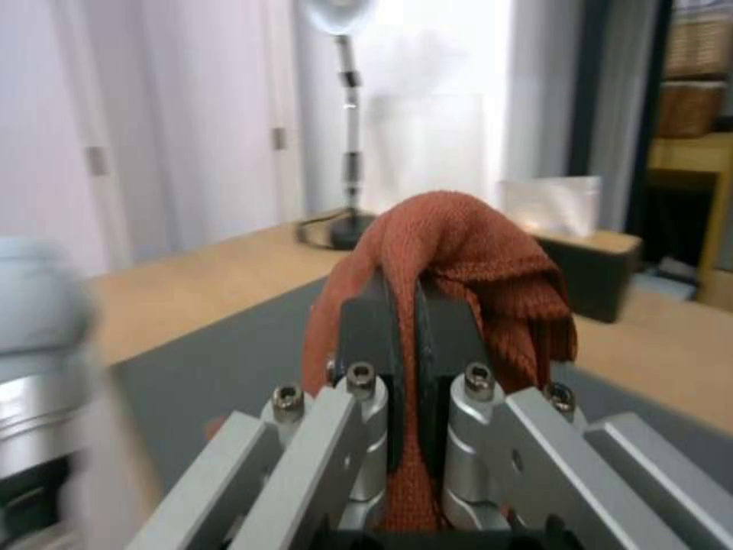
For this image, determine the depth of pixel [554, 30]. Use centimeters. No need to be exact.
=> roughly 76 cm
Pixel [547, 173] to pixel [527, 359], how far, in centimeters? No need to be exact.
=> roughly 80 cm
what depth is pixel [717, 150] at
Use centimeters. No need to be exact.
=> roughly 154 cm
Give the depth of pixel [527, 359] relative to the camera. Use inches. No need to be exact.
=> roughly 6 in
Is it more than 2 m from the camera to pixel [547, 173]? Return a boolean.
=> false
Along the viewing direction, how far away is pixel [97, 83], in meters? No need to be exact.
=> roughly 0.79 m
